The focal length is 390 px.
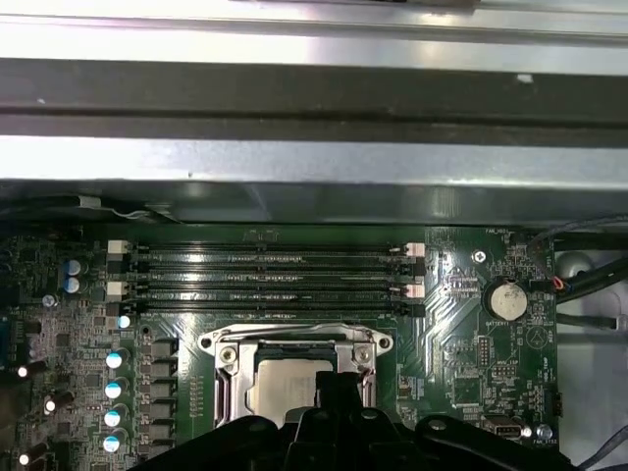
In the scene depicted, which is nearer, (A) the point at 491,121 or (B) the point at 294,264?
(A) the point at 491,121

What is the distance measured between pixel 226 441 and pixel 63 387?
148 millimetres

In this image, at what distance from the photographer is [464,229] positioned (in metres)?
0.211

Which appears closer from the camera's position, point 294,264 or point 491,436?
point 491,436

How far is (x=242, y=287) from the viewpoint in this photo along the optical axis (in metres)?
0.205

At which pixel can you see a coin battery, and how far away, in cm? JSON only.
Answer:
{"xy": [507, 299], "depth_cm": 20.6}

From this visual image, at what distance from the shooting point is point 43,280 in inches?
7.99

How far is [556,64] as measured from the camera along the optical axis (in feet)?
0.804

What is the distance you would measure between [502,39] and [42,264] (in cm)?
30.3

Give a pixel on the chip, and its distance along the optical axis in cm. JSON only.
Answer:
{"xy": [280, 386], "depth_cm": 19.7}

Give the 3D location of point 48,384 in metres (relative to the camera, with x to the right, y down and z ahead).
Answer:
(-0.137, 0.075, 0.200)

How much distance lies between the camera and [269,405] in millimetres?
197

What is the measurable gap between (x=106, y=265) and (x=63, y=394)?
68 millimetres

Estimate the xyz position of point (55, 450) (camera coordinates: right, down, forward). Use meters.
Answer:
(-0.131, 0.108, 0.197)

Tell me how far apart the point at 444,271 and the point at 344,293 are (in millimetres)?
56

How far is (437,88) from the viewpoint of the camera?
2.41 inches

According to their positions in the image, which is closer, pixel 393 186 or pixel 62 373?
pixel 393 186

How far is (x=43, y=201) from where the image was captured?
5.95 inches

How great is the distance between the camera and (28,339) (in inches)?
7.91
